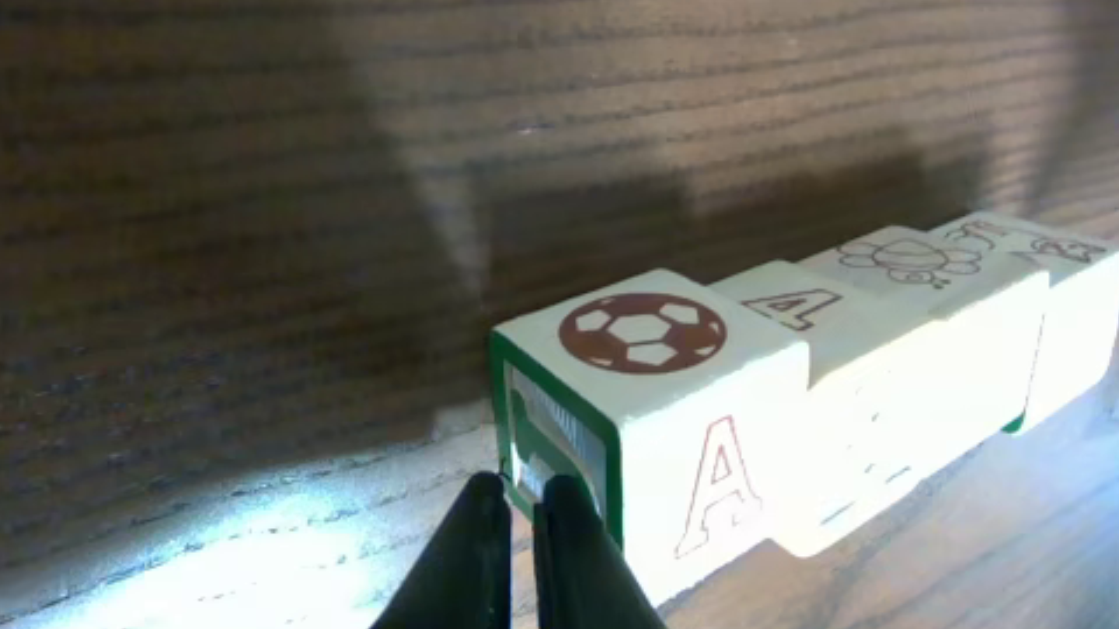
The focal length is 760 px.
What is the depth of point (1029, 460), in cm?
22.4
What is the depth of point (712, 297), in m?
0.106
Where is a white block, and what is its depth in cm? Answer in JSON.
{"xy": [649, 380], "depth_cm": 8.9}
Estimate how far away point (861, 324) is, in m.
0.110
